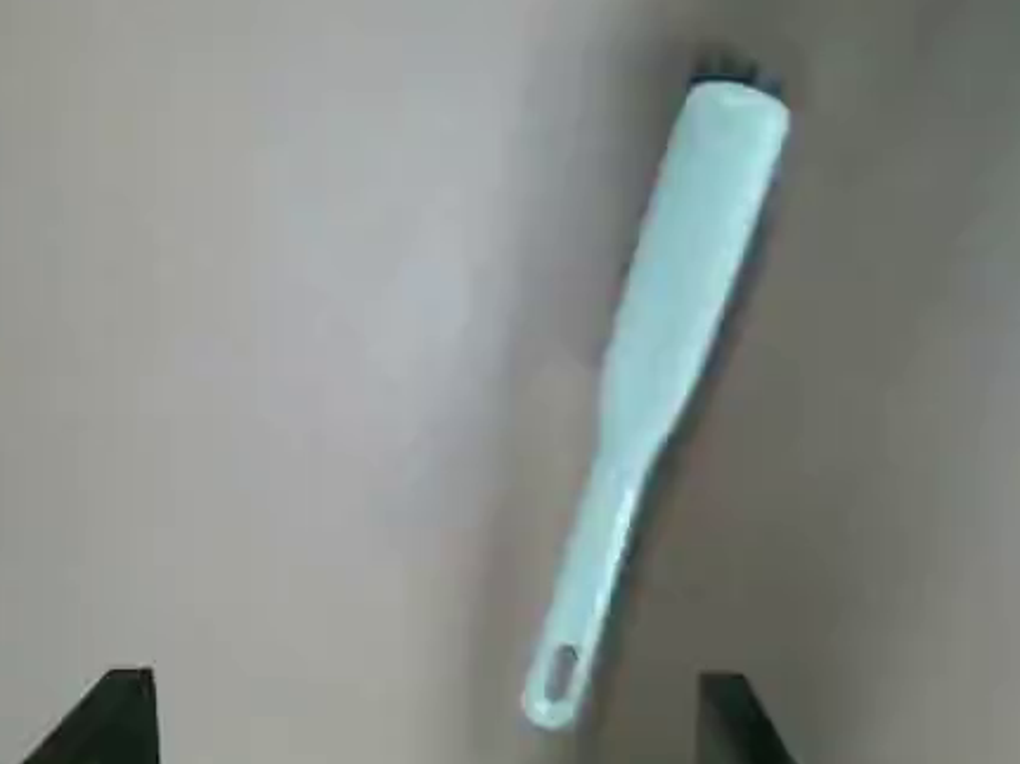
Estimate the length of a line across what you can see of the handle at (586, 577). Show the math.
Physical span ≈ 12.2 cm
Endpoints: (544, 727), (621, 459)
Apparent span = √((621 - 544)² + (727 - 459)²) = 279 px
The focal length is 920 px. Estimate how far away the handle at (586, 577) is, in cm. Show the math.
Depth = focal length · physical span / apparent span = 920 · 12.2 / 279 = 40.2 cm
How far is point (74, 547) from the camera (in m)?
0.526
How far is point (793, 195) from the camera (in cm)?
38.5
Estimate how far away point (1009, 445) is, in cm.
40.8
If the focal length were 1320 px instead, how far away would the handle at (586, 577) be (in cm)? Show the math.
Depth = focal length · physical span / apparent span = 1320 · 12.2 / 279 = 57.7 cm
